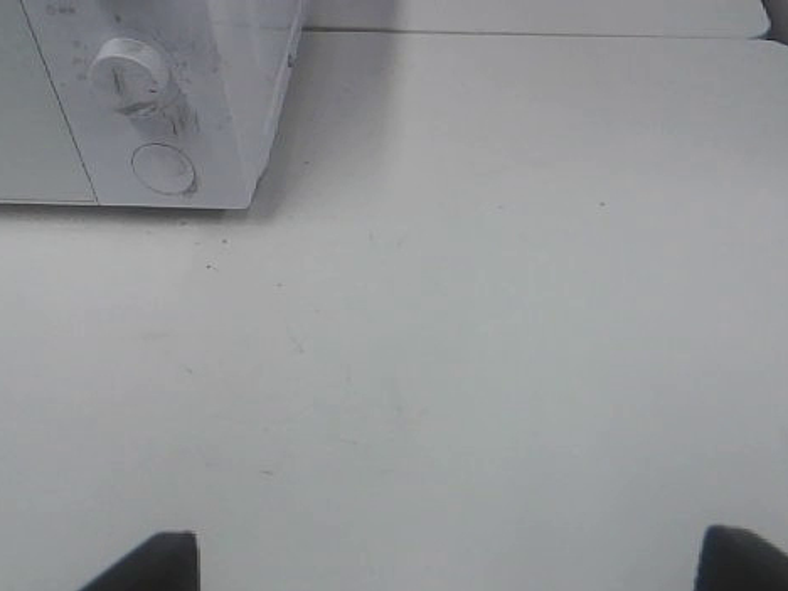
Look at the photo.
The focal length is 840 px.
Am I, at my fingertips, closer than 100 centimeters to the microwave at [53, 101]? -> Yes
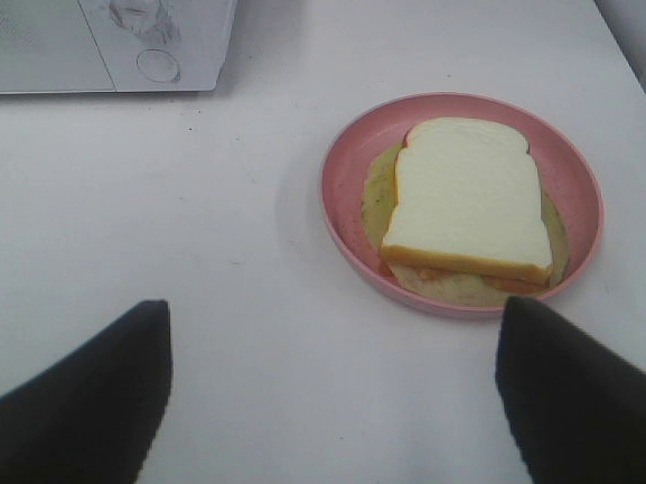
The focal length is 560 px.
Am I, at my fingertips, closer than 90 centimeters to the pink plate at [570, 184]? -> Yes
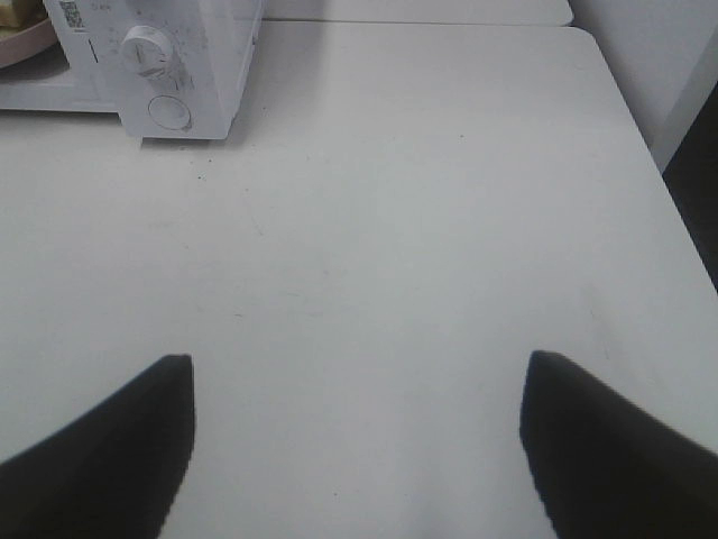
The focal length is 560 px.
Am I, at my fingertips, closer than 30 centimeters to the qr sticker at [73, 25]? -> No
